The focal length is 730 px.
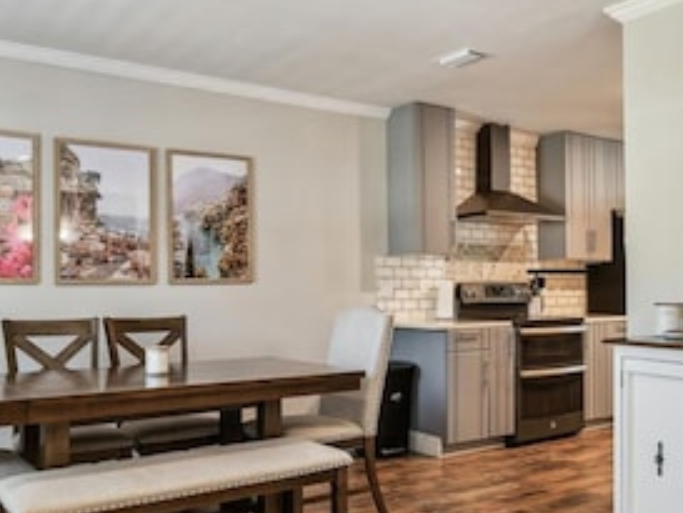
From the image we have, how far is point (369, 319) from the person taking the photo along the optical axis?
401 cm

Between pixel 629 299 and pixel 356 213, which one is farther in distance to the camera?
pixel 356 213

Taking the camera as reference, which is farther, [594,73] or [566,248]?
[566,248]

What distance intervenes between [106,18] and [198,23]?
1.51 ft

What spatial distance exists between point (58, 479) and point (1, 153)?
2193mm

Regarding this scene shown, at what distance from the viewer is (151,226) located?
4.61m

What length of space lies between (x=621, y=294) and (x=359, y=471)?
3.32 metres

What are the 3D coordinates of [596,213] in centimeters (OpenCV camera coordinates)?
(230, -37, 650)

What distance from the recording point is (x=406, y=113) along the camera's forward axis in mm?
5504

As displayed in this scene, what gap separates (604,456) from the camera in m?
5.06

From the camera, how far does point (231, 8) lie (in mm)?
3637

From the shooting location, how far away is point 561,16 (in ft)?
12.0

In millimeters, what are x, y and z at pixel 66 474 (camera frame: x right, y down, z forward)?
(-1032, 823, 2745)

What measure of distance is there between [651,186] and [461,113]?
2.60 meters

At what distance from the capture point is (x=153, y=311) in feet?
15.0

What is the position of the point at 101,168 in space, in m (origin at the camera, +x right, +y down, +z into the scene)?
(-1.44, -0.52, 4.44)

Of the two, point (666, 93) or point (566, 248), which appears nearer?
point (666, 93)

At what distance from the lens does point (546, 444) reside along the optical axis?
17.9 ft

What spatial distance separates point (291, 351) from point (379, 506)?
164 centimetres

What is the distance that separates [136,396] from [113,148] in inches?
81.6

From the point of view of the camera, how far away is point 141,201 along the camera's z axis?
4.58 meters

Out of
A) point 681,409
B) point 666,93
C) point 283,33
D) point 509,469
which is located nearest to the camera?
point 681,409

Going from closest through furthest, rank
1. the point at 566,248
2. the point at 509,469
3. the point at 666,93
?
the point at 666,93, the point at 509,469, the point at 566,248
